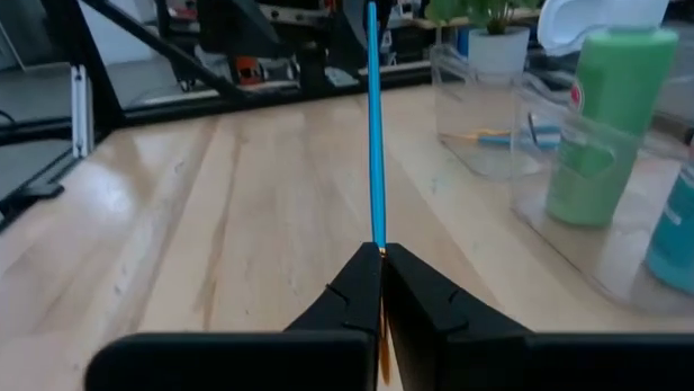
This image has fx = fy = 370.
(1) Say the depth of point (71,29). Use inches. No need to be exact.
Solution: around 22 inches
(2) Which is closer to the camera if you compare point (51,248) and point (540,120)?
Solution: point (540,120)
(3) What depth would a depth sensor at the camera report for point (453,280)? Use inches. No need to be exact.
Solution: around 10 inches
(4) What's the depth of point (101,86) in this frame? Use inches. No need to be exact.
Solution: around 24 inches
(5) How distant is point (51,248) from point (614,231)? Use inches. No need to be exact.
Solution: around 19 inches
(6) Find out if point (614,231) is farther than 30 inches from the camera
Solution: no
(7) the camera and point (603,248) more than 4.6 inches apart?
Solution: yes
